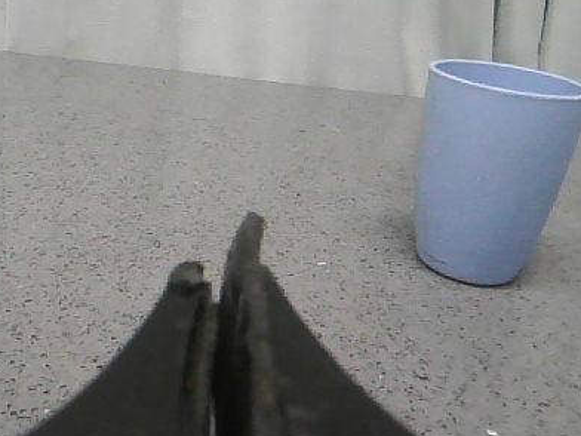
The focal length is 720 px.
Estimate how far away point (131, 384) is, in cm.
7.7
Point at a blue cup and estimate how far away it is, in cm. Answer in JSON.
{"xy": [503, 123], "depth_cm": 33.9}
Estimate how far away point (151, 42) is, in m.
0.77
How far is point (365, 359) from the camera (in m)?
0.30
